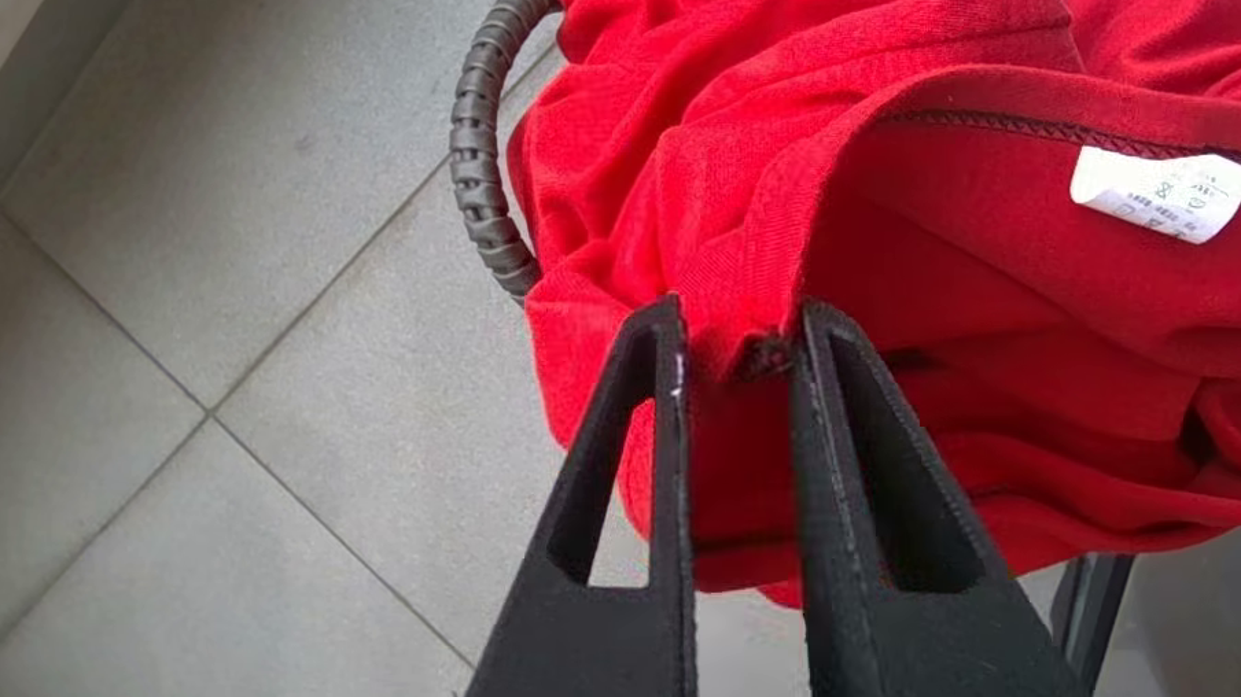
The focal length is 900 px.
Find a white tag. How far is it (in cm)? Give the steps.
Pixel: (1178, 194)
Endpoints: (1079, 156), (1236, 210)
Size in pixels = √((1236 - 1079)² + (210 - 156)²) = 166 px
Real size ≈ 3.1 cm
Distance from the camera = focal length · real size / size in pixels = 900 · 3.1 / 166 = 16.8 cm
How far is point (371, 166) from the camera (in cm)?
64.9
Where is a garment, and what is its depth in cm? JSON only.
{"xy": [842, 80], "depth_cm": 16.5}
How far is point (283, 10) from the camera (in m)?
0.62
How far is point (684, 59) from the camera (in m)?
0.20
